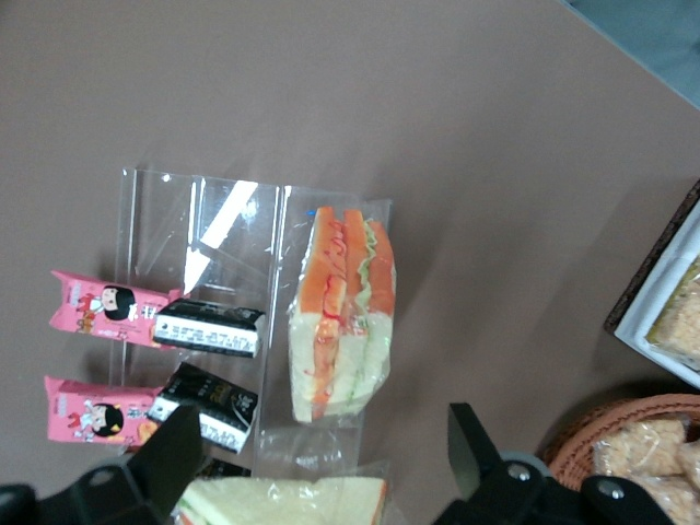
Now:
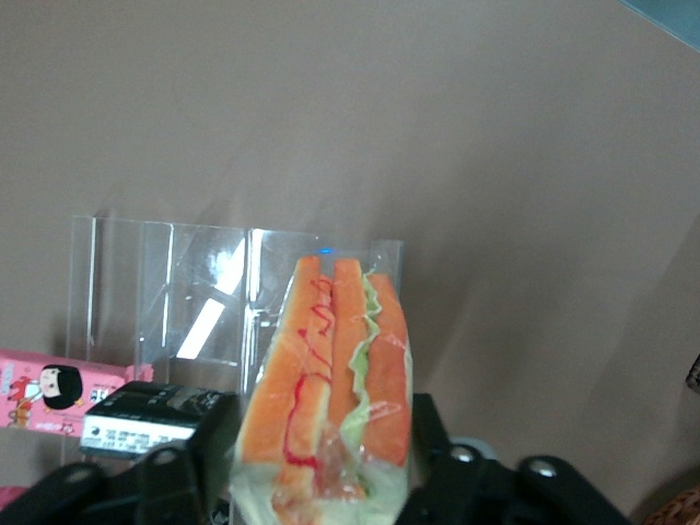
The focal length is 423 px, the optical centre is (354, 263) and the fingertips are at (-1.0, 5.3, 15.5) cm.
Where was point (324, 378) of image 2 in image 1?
[342, 278]
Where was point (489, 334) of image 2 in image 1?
[456, 278]
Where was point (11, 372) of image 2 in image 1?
[79, 289]
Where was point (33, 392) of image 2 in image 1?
[96, 305]
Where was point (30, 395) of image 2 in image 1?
[93, 308]
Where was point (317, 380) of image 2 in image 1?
[338, 278]
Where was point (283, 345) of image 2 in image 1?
[317, 258]
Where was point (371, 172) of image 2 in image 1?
[368, 143]
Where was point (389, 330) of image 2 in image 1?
[382, 255]
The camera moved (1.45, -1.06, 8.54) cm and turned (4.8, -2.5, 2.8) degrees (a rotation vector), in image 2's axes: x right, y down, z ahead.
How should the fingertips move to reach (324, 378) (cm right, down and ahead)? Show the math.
Same point in image 1: (342, 278)
Lens distortion: small
Without the rotation = (342, 278) rotated by (-4.8, 2.5, -2.8) degrees = (362, 314)
Parallax in y = 314 - 378 = -64 px
Pixels from centre = 314 - 263 = 51 px
Depth = (focal length * move down - pixels from centre * move ahead) / parallax = (423 * (-1.06) - 51 * 8.54) / (-64) = (-448.38 - 435.54) / (-64) = -883.92 / (-64) = 13.8 cm
Right of the camera = (x - centre x) * depth / focal length = (324 - 354) * 13.8 / 423 = -1.0 cm
Down from the camera = (y - centre y) * depth / focal length = (378 - 263) * 13.8 / 423 = 3.8 cm
Offset = (right, down, depth) - fingertips = (-1.0, 3.8, 13.8) - (-1.0, 5.3, 15.5) = (0.0, -1.5, -1.7) cm
Is that point where the fingertips would close? maybe
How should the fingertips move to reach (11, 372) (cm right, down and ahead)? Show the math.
Same point in image 1: (79, 289)
Lens distortion: small
Without the rotation = (79, 289) rotated by (-4.8, 2.5, -2.8) degrees = (104, 336)
Parallax in x = 104 - 11 = 93 px
Pixels from centre = 104 - 354 = -250 px
Depth = (focal length * move right - pixels from centre * move ahead) / parallax = (423 * 1.45 - (-250) * 8.54) / 93 = (613.35 - (-2135)) / 93 = 2748.35 / 93 = 29.6 cm
Right of the camera ~ -24.3 cm
Down from the camera ~ 7.8 cm
Offset = (right, down, depth) - fingertips = (-24.3, 7.8, 29.6) - (-1.0, 5.3, 15.5) = (-23.3, 2.5, 14.1) cm
Is that point where the fingertips would close? no
